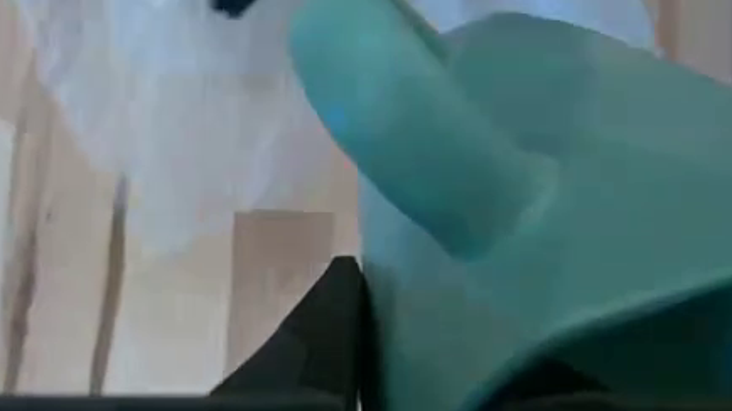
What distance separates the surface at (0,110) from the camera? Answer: 8.2 in.
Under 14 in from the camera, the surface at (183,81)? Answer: Yes.
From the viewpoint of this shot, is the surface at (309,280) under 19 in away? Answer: Yes.
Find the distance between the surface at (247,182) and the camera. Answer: 9.4 in.
